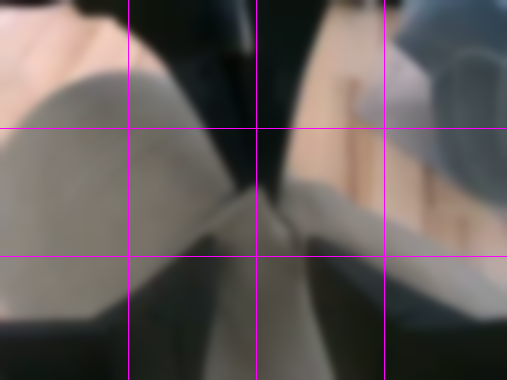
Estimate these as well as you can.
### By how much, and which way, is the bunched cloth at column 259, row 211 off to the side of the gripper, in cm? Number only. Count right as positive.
-0.2

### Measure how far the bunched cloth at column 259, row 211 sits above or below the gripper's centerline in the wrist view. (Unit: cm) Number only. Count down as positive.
-1.1

